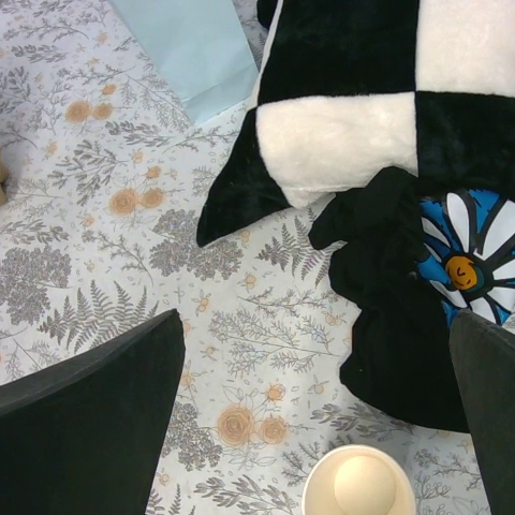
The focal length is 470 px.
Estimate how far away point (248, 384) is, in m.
0.509
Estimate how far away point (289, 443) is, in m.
0.483
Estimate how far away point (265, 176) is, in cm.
47.7
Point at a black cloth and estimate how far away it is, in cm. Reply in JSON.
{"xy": [398, 367], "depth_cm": 45.4}
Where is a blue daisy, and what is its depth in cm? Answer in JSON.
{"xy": [486, 236], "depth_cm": 43.5}
